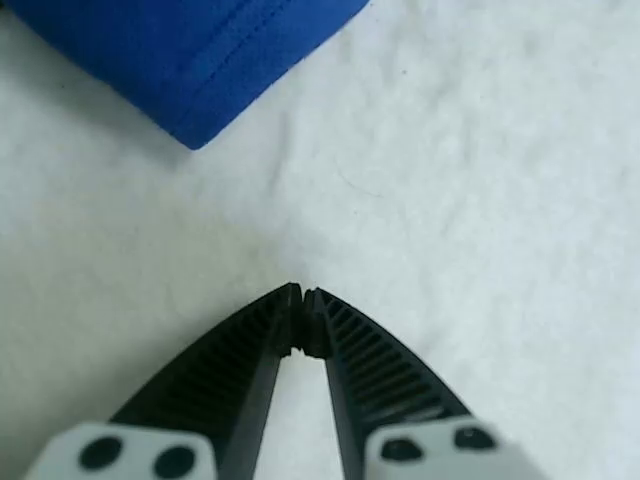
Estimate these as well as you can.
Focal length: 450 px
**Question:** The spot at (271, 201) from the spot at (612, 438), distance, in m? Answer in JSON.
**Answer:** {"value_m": 0.131}

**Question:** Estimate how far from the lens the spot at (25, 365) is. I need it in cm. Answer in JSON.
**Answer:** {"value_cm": 12.2}

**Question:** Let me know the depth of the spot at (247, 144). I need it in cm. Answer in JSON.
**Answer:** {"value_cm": 13.4}

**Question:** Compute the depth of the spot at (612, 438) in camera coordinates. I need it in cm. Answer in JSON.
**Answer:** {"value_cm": 14.3}

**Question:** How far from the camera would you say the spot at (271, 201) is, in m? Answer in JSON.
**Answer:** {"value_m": 0.134}

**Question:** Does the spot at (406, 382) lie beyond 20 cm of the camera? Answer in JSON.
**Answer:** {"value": false}

